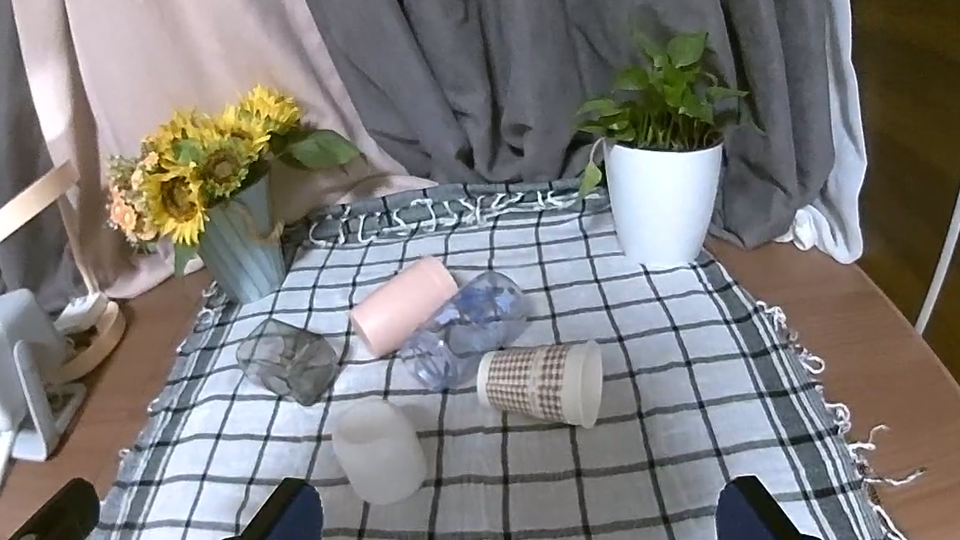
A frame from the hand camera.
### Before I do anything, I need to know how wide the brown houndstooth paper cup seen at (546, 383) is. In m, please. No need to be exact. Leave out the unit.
0.06

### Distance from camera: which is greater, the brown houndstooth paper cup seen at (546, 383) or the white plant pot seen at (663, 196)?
white plant pot

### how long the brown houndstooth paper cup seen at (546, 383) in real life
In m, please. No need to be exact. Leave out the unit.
0.10

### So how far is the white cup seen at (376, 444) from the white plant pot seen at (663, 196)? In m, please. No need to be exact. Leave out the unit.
0.39

